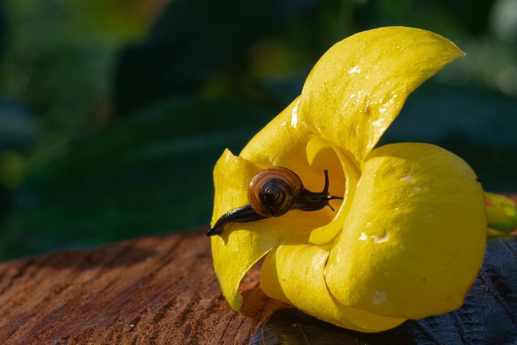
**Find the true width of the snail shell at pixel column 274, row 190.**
Looks like 1.4cm.

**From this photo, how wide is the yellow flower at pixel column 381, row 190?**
roughly 6.9cm

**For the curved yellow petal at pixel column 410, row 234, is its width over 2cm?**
yes

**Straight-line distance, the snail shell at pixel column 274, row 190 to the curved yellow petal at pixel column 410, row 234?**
About 3.7cm, straight-line.

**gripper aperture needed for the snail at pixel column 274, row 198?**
Roughly 1.2cm.

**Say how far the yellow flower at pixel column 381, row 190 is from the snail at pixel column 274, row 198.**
approx 2.9cm

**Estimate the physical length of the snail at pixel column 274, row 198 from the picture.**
3.3cm end to end.

